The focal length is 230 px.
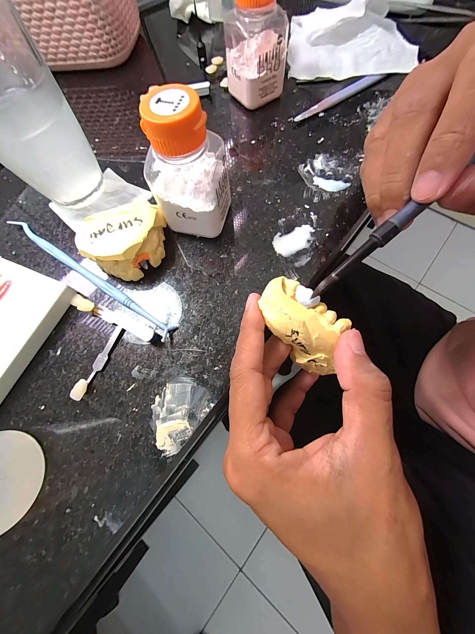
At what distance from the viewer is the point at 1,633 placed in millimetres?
101

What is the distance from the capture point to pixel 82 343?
14.5 cm

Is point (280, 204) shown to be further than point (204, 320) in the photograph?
Yes

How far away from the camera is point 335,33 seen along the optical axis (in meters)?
0.220

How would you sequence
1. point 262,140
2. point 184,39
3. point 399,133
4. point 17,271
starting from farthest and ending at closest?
point 184,39, point 262,140, point 17,271, point 399,133

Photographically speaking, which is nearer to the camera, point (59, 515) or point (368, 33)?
point (59, 515)

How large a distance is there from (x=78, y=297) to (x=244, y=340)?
11.9 cm

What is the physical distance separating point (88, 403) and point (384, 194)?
0.195m

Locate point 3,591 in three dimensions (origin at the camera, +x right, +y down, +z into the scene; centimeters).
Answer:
(-10.9, 12.8, 10.6)

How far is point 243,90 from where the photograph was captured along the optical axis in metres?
0.198

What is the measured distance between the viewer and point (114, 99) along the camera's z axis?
10.54 inches

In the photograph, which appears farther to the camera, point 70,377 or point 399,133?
point 70,377

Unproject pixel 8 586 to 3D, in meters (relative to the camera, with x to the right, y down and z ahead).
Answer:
(-0.107, 0.126, 0.106)

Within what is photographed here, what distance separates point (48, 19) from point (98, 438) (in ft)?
1.211

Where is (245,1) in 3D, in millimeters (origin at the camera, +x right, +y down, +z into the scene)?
(5, -222, 159)

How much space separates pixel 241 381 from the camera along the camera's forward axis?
0.352 ft

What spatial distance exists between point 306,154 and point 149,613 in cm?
115.4

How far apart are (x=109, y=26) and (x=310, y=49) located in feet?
0.645

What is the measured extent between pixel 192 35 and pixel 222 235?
12.11 inches

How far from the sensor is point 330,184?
176mm

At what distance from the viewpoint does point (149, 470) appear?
0.119 m

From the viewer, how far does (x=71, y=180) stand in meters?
0.165

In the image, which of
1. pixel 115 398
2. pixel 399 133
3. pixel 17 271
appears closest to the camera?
pixel 399 133
